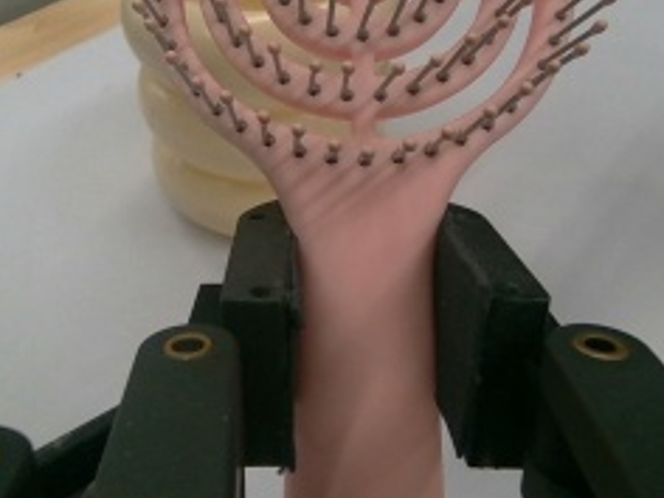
Which one is farther, camera-wise: pixel [634, 355] or pixel [654, 9]?
=> pixel [654, 9]
Would you say pixel [355, 187] or pixel [1, 223] is farther from the camera?
=> pixel [1, 223]
Which one is closer to the lens, pixel [181, 175] or pixel [26, 77], in this image?
=> pixel [181, 175]
Work out how far pixel [355, 187] is from pixel [26, 77]. (in millimeters) No need to be exact.
=> approximately 321 mm
From this vantage point, how far off is pixel [4, 341], in millimeters? No need to be exact.
=> approximately 221 mm
How distant is pixel [634, 355] from pixel [1, 223], in millimeters? No need to be exact.
=> approximately 263 mm
how far pixel [654, 9] from pixel [4, 341]
(in millimeters) No need to be exact.
=> approximately 428 mm
